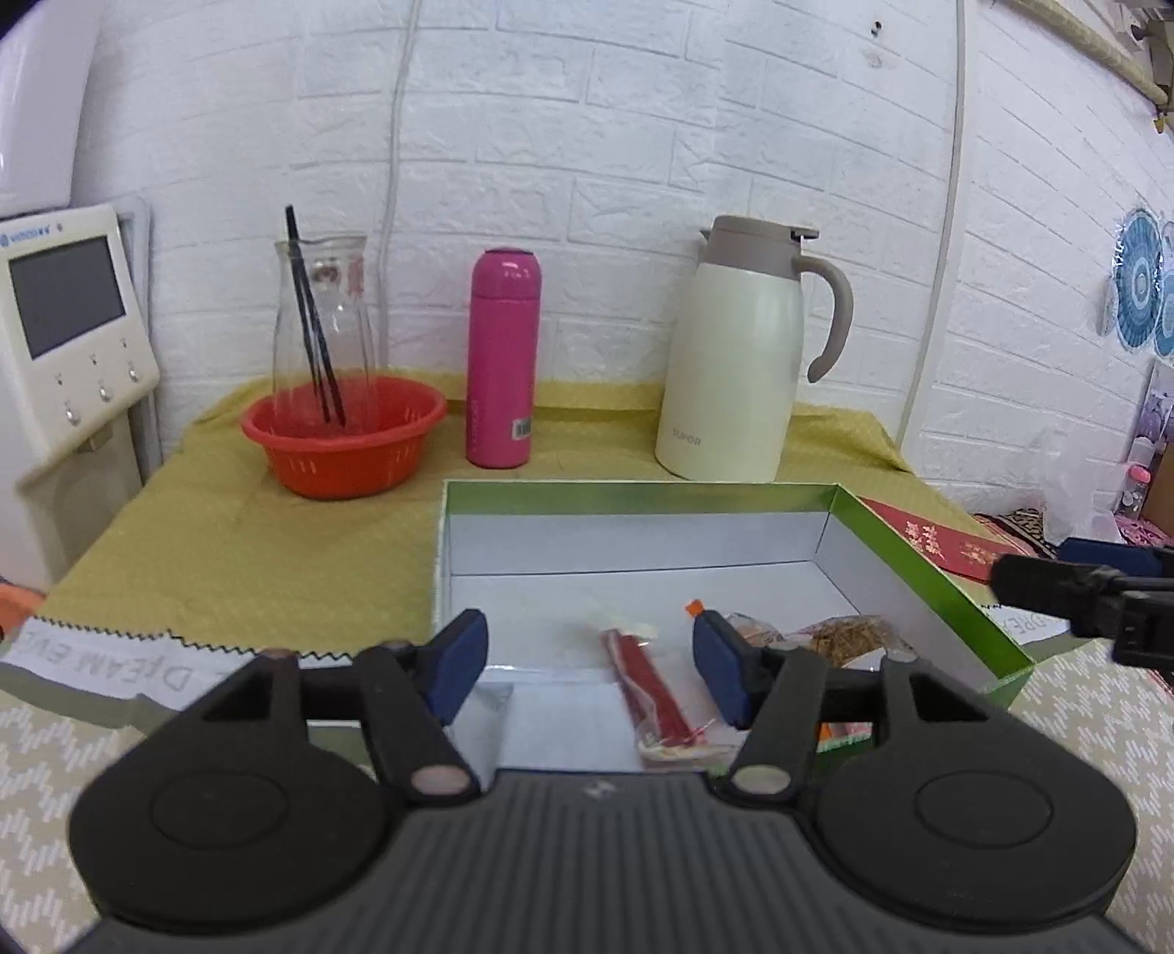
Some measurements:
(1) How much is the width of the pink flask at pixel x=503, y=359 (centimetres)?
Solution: about 6.3cm
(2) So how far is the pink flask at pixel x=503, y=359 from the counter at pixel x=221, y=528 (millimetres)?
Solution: about 274mm
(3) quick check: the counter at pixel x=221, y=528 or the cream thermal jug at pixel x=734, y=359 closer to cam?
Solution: the counter
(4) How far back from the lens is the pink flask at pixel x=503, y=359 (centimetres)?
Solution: about 45.8cm
